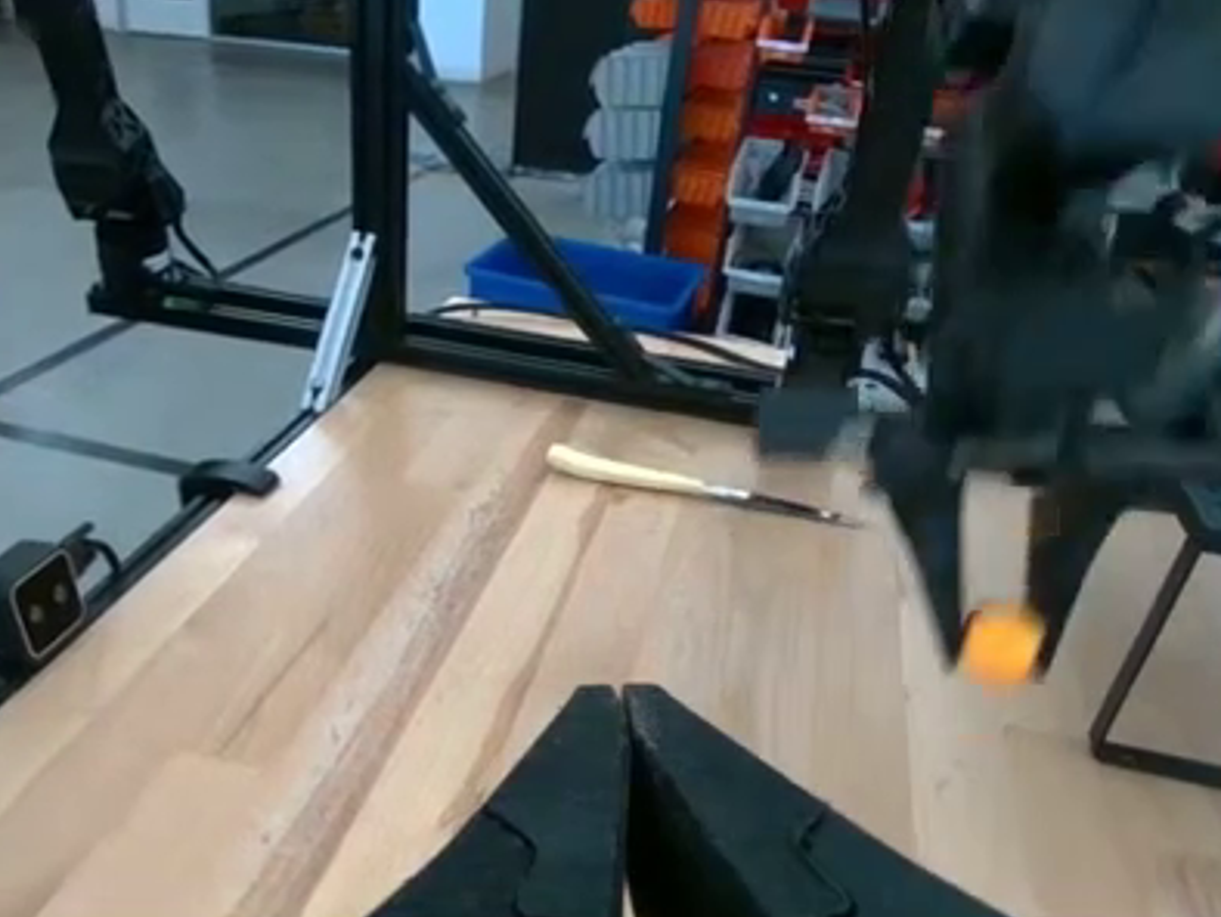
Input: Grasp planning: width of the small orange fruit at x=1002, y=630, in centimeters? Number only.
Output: 2.6
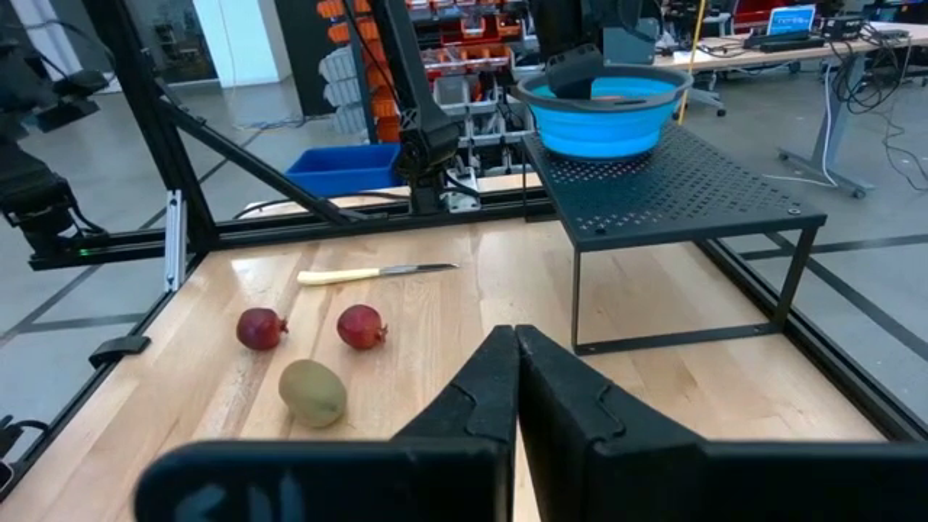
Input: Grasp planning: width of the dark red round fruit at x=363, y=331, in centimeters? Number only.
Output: 4.7
